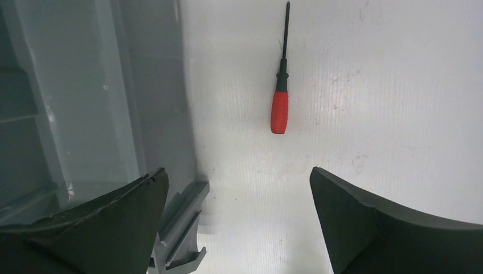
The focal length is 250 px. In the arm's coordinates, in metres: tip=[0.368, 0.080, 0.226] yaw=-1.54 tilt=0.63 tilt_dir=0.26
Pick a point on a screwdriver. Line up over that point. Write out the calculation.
Screwdriver: pixel (279, 118)
Spot straight below the gripper: (266, 112)
Offset right in the picture ≈ 0.019 m
Offset up in the picture ≈ -0.005 m
Picture right, in the arm's axes = (cos(yaw), sin(yaw)) = (cos(-1.54), sin(-1.54)) = (0.031, -1.000)
Picture up, in the arm's axes = (-sin(yaw), cos(yaw)) = (1.000, 0.031)
Move = offset right * picture right + offset up * picture up = 0.019 * (0.031, -1.000) + (-0.005) * (1.000, 0.031) = (-0.004, -0.019) m
New position = tip + move = (0.368, 0.080) + (-0.004, -0.019) = (0.364, 0.061) m
Distance to move = sqrt((-0.004)^2 + (-0.019)^2) = 0.019 m
Lined up before the move (within 0.02 m)? 0.019 < 0.02, so yes
